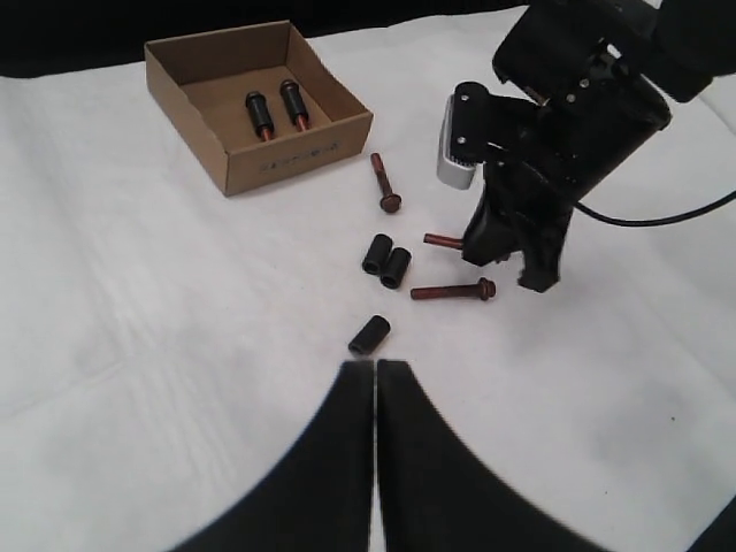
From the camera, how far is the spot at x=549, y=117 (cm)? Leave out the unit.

34.5

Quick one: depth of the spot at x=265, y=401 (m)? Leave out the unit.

0.398

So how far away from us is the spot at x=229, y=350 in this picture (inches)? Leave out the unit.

16.3

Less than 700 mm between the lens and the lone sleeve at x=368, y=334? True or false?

true

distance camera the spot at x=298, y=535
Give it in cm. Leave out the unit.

6.1

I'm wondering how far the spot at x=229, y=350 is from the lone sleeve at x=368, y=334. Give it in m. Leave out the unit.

0.103

